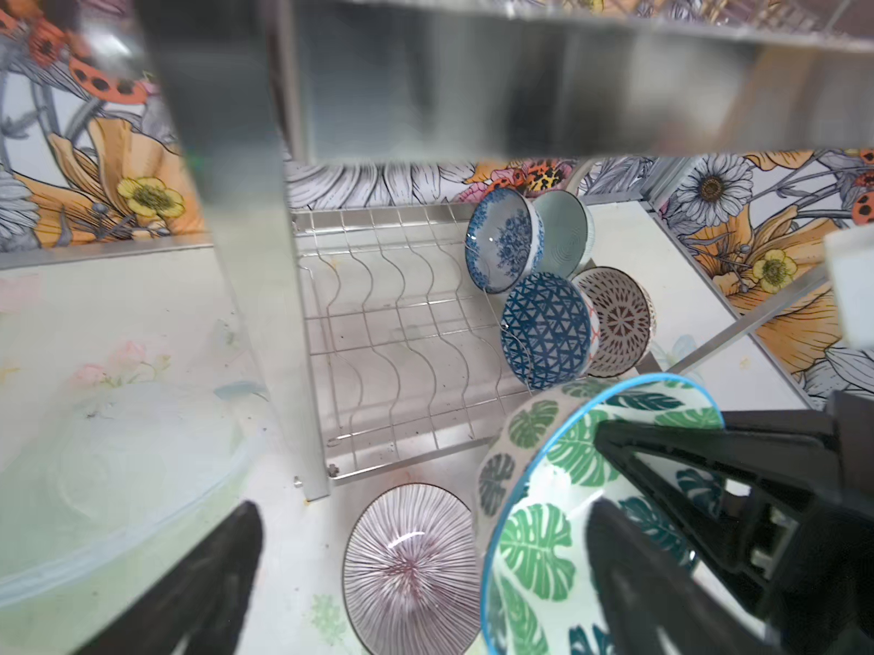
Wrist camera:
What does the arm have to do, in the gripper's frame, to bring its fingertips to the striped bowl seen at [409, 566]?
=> The striped bowl seen at [409, 566] is 1.3cm left, 23.6cm down and 13.2cm forward.
